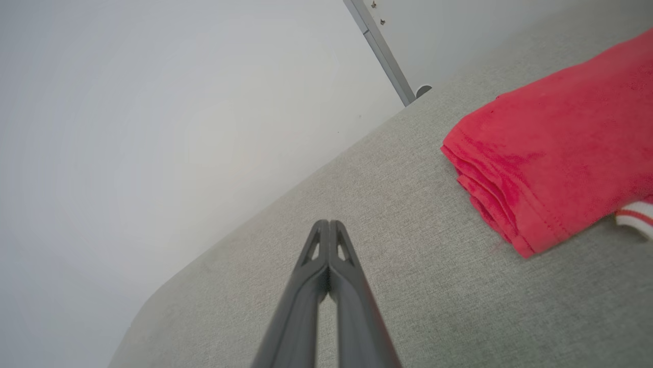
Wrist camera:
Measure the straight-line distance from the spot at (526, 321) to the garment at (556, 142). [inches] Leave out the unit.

4.3

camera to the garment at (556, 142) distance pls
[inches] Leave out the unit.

6.0

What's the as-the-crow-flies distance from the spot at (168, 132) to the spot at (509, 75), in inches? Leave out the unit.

24.0

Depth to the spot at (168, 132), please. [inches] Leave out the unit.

21.2

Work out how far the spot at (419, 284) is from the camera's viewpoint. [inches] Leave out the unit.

7.1

